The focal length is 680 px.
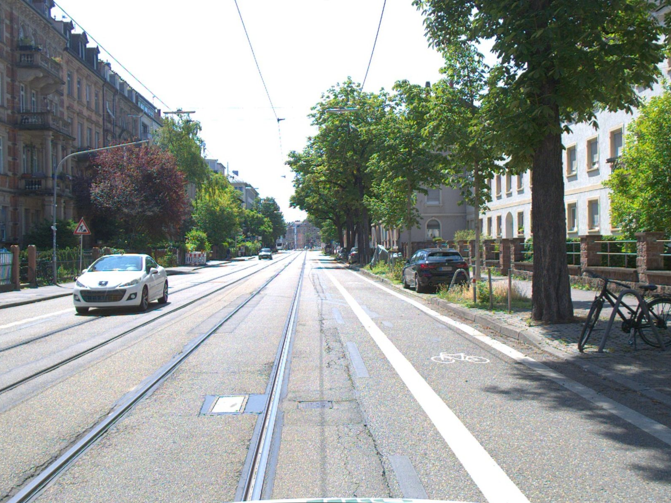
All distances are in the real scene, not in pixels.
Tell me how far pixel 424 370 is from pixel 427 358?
0.77 m

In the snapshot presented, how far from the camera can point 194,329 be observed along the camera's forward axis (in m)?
12.2

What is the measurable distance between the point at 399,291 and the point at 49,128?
2777cm

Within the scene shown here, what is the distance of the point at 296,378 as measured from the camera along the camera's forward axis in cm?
753

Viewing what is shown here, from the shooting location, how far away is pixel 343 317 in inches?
552

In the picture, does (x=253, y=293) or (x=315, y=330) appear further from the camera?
(x=253, y=293)

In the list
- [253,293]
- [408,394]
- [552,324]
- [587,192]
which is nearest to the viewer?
[408,394]

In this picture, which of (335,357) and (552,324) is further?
(552,324)

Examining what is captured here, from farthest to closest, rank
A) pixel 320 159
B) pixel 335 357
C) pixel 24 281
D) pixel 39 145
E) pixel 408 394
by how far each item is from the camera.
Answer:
1. pixel 320 159
2. pixel 39 145
3. pixel 24 281
4. pixel 335 357
5. pixel 408 394

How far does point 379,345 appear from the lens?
1006cm

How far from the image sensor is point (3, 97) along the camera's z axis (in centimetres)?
3887

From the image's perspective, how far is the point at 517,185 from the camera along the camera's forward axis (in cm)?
4729

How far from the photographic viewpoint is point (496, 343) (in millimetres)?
10387

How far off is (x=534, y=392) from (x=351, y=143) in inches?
1761

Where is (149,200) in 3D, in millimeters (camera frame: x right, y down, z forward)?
(-12554, -3281, 45378)

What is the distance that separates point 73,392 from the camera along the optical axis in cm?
696

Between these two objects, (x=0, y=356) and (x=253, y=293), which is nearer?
(x=0, y=356)

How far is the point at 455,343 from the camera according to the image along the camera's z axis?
10.3 metres

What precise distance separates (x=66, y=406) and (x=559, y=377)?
5.29 metres

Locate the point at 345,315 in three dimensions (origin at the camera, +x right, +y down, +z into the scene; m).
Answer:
(0.21, 1.29, 14.27)

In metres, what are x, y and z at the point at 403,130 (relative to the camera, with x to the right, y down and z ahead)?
(2.97, -5.07, 29.70)

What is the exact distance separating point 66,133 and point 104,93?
55.6 ft

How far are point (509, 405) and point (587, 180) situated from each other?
3174 centimetres
